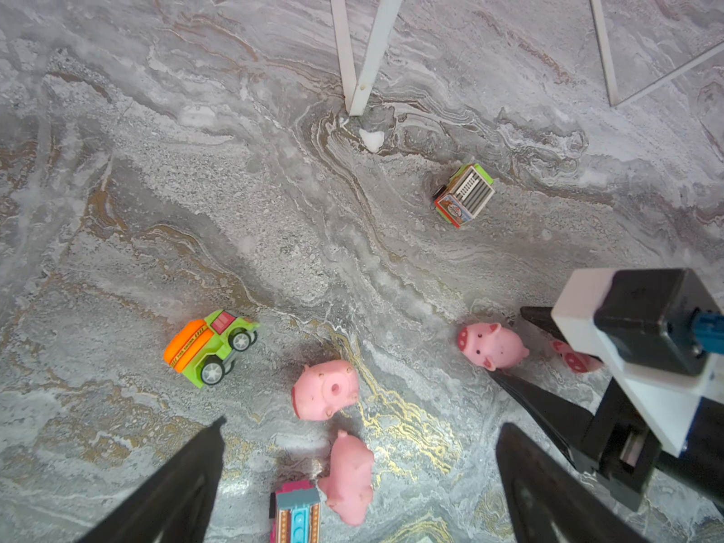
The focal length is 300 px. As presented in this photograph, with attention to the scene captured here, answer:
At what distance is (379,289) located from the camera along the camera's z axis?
237 millimetres

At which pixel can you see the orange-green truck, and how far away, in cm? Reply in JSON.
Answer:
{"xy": [211, 346], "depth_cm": 18.2}

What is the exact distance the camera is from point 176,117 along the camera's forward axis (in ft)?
0.70

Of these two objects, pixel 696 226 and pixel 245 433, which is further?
pixel 696 226

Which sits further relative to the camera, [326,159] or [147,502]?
[326,159]

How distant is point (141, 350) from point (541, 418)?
259mm

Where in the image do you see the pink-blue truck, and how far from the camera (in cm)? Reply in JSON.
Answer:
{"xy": [295, 512], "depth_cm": 17.8}

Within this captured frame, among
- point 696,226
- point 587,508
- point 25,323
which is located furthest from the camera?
point 696,226

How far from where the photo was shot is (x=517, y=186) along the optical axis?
0.28 metres

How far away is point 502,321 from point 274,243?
0.20 meters

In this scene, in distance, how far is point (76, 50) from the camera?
201mm

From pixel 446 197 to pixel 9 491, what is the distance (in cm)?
31.6

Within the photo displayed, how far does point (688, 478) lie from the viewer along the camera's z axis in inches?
6.30

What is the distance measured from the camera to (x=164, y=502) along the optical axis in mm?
68

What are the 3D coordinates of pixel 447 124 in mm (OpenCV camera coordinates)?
(75, -121, 266)

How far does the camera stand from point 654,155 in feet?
1.06

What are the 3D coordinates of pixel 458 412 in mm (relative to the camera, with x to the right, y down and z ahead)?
(77, 104, 245)

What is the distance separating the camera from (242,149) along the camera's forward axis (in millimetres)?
221

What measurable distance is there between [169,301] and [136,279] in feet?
0.08
